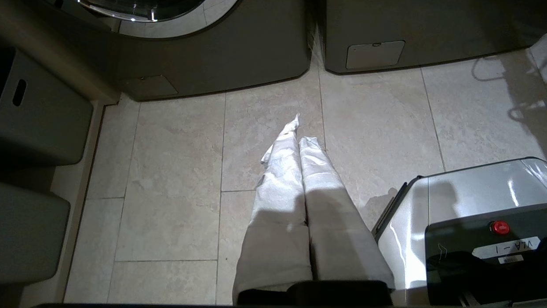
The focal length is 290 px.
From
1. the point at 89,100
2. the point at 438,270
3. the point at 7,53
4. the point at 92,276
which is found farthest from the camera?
the point at 89,100

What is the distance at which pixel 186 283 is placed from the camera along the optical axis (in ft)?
2.84

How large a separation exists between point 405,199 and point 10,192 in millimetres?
994

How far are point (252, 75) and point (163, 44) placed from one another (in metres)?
0.30

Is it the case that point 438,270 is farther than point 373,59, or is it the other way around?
point 373,59

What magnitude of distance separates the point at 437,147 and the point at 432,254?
444mm

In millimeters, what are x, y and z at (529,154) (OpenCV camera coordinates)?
(736, 1, 831)

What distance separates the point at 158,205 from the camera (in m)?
0.96

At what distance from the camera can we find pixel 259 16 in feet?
2.51

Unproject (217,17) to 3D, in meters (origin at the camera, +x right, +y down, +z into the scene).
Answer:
(-0.145, -0.351, 0.741)

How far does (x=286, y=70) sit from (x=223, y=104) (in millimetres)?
262

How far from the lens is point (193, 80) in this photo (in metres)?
0.98

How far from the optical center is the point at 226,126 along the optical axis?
1.02 metres

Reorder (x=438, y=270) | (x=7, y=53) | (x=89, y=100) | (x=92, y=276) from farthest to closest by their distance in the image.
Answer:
(x=89, y=100) > (x=92, y=276) > (x=7, y=53) > (x=438, y=270)

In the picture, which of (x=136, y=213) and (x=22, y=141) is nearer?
(x=22, y=141)

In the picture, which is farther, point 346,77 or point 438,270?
point 346,77

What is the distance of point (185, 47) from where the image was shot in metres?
0.83

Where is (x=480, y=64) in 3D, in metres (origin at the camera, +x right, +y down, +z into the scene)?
(0.684, -0.295, 0.957)

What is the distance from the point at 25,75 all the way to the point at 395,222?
1.05 metres

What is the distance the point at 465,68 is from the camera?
96.0 centimetres

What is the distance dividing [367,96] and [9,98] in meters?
1.05

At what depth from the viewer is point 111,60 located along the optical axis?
869 mm

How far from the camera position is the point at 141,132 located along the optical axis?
1.07 m
